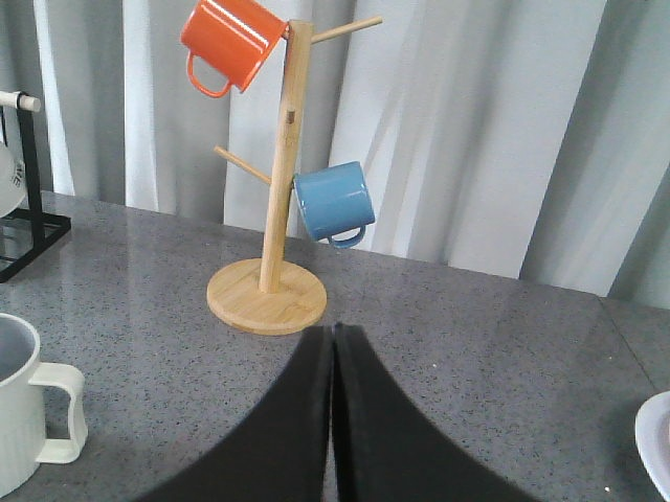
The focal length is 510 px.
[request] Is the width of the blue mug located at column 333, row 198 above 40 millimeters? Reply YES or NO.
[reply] YES
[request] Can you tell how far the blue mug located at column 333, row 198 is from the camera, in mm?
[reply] It's roughly 489 millimeters from the lens.
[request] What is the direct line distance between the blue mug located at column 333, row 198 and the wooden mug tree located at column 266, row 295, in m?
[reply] approx 0.141 meters
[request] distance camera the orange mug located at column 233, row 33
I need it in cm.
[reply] 42.8 centimeters, roughly.
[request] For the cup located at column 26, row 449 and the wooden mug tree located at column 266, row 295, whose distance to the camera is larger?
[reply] That would be the wooden mug tree.
